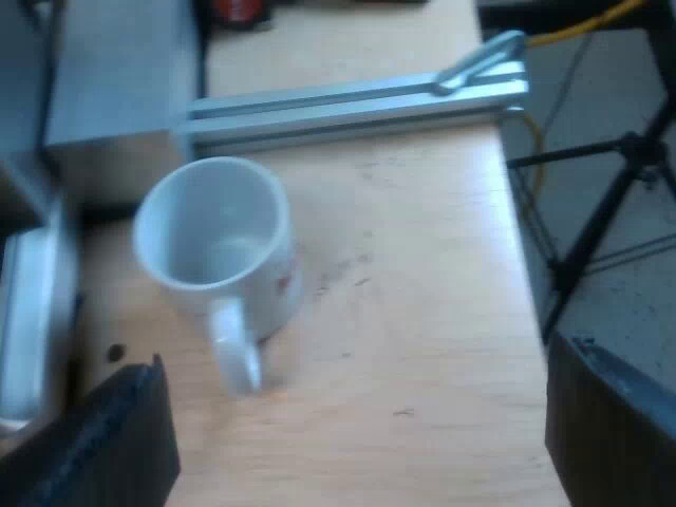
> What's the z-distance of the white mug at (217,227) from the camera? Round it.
~41 centimetres
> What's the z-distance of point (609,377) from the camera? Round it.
~9 centimetres
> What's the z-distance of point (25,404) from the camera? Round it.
~36 centimetres
